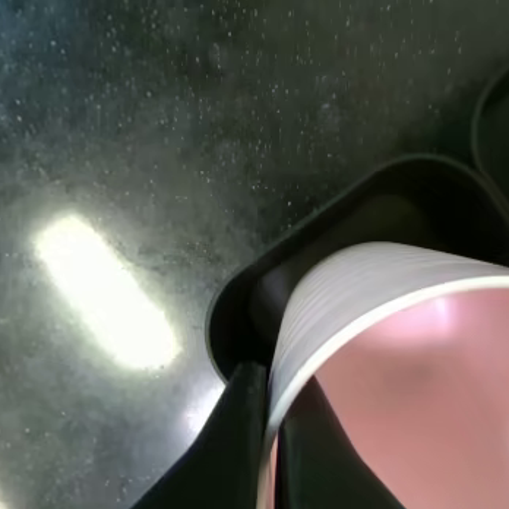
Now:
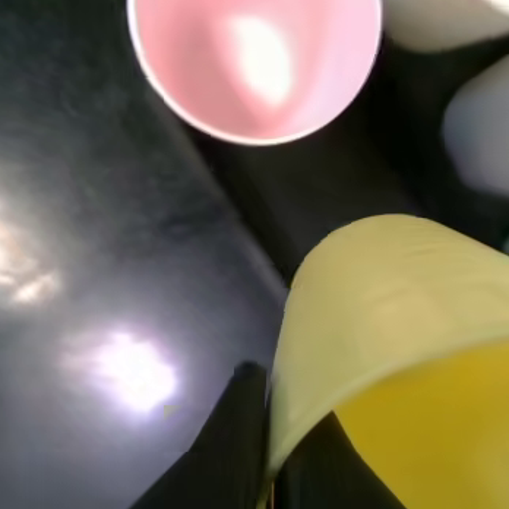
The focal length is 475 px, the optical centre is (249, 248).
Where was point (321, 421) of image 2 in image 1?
on the gripper
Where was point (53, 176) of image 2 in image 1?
[140, 441]
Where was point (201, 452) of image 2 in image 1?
on the gripper
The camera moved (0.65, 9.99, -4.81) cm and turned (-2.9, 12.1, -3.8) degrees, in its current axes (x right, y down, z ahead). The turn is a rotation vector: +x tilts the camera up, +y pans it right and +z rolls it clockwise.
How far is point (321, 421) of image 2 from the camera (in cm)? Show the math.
Match in image 1: it moves with the camera, so can't triangulate
Depth by eye ≈ 7.6 cm
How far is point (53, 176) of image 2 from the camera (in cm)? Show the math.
Match in image 1: (140, 441)
Lens distortion: small
Without the rotation = (140, 441) rotated by (2.9, -12.1, 3.8) degrees = (18, 416)
Parallax in y = 416 − 176 = 240 px
Pixels from centre = 416 − 248 = 168 px
Depth = (focal length × move down − pixels from centre × move ahead) ÷ parallax = (475 × 9.99 − 168 × (-4.81)) ÷ 240 = (4745.25 − (-808.08)) ÷ 240 = 5553.33 ÷ 240 = 23.1 cm
